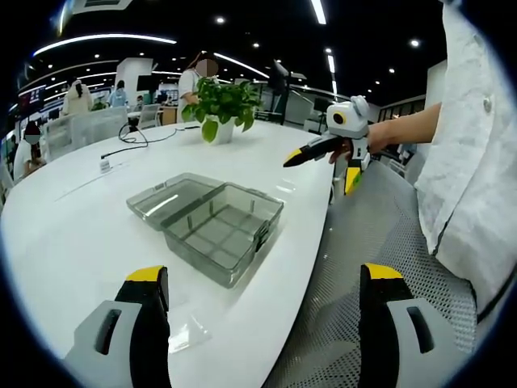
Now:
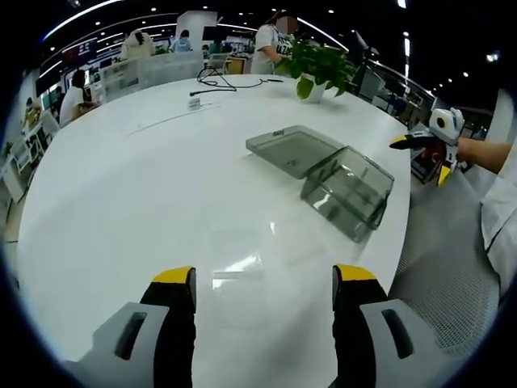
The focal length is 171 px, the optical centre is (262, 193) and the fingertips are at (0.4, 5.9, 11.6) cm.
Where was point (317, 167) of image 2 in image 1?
[181, 215]
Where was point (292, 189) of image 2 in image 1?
[162, 242]
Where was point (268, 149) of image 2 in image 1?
[144, 206]
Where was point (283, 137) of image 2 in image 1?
[166, 188]
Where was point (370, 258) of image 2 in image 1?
[251, 302]
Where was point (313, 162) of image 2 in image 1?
[176, 210]
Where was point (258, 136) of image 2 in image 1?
[139, 193]
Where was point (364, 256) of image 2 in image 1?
[240, 301]
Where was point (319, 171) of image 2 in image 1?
[185, 219]
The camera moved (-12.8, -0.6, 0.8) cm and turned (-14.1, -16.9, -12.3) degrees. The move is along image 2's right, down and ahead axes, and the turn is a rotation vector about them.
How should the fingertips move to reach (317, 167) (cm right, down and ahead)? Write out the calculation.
Same point in image 1: (181, 215)
Lens distortion: too large to triangulate
Estimated depth ≈ 24.2 cm
Right of the camera ≈ 8.3 cm
Down from the camera ≈ -3.8 cm
From the fingertips = (right, down, depth) - fingertips = (8.3, -3.8, 24.2) - (0.4, 5.9, 11.6) = (7.9, -9.7, 12.6) cm
Between the fingers? no
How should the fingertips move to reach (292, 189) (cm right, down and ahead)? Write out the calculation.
Same point in image 1: (162, 242)
Lens distortion: too large to triangulate
Estimated depth ≈ 25.5 cm
Right of the camera = (x - centre x) · depth / focal length = (292 - 262) · 25.5 / 171 = 4.5 cm
Down from the camera = (y - centre y) · depth / focal length = (189 - 193) · 25.5 / 171 = -0.6 cm
From the fingertips = (right, down, depth) - fingertips = (4.5, -0.6, 25.5) - (0.4, 5.9, 11.6) = (4.1, -6.5, 13.9) cm
Between the fingers? no
